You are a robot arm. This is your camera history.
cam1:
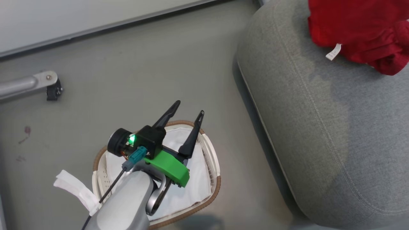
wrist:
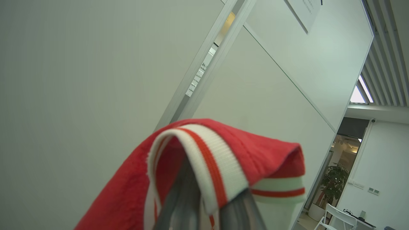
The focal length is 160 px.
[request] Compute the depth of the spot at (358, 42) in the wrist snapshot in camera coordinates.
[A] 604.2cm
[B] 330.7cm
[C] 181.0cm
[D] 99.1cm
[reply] D
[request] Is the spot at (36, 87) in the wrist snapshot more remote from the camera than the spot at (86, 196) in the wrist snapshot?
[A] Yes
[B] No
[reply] B
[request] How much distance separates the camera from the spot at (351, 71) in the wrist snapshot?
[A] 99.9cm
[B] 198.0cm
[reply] A
